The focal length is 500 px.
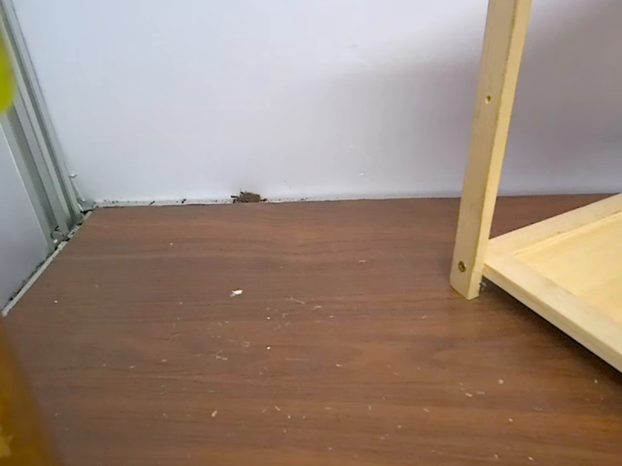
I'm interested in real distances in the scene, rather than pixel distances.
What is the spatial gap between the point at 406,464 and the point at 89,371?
0.19 meters

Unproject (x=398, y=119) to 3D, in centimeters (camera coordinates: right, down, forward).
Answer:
(8.1, -9.4, 48.6)

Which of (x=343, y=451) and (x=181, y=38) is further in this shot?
(x=181, y=38)

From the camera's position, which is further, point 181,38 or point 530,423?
point 181,38

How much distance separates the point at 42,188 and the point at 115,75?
0.12m

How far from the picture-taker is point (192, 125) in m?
0.51

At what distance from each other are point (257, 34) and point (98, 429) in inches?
13.42

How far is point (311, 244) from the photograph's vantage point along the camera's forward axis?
0.40m

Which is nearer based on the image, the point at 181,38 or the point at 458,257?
the point at 458,257

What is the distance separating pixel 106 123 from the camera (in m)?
0.52

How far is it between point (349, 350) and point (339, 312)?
37mm

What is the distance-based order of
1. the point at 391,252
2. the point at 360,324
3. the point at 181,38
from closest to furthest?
1. the point at 360,324
2. the point at 391,252
3. the point at 181,38

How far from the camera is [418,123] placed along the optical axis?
1.593ft

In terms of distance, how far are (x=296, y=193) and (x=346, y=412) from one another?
30.3 cm

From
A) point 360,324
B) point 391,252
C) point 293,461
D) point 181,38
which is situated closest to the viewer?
point 293,461

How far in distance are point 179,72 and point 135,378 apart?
29.7 centimetres

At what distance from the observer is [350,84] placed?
477 millimetres

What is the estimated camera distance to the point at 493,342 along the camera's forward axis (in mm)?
295

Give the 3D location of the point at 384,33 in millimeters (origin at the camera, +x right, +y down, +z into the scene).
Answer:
(61, -154, 454)

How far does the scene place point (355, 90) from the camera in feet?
1.57

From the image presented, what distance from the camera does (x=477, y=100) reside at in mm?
288

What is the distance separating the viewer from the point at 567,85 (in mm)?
455

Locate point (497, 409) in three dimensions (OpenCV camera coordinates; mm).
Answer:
(96, 86, 253)
